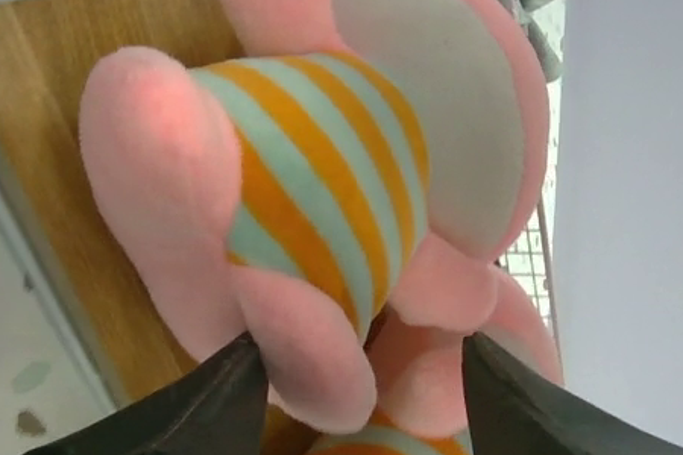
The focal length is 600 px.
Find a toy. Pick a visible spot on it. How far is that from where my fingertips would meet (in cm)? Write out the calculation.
Where the fingertips would meet: pixel (363, 343), depth: about 14.9 cm
Toy: pixel (257, 210), depth: about 13.8 cm
Forward = object depth - fingertip depth = 13.8 - 14.9 = -1.1 cm
Right of the fingertips: about -2.4 cm
Down from the fingertips: about -3.2 cm
Total distance = sqrt(forward^2 + right^2 + down^2) = sqrt((-1.1)^2 + (-2.4)^2 + (-3.2)^2) = 4.1 cm
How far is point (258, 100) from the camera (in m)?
0.146
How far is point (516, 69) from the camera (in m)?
0.176
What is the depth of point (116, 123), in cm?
12.0
